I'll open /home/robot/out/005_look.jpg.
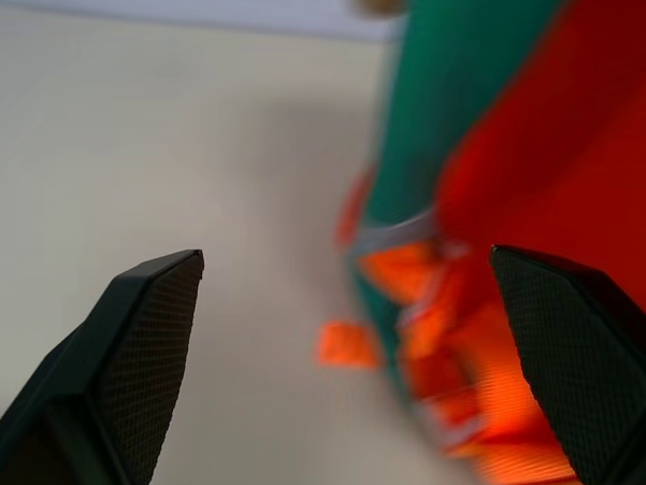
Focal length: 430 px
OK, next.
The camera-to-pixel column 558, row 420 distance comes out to eight centimetres.
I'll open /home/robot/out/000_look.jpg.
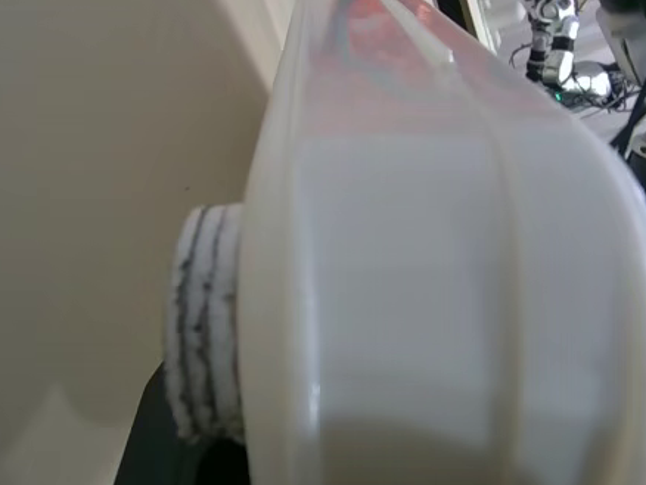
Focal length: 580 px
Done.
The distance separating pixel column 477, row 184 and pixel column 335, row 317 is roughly two centimetres.
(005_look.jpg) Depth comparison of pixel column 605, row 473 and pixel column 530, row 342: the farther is pixel column 530, row 342.
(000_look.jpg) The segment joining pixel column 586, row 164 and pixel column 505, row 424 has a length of three centimetres.
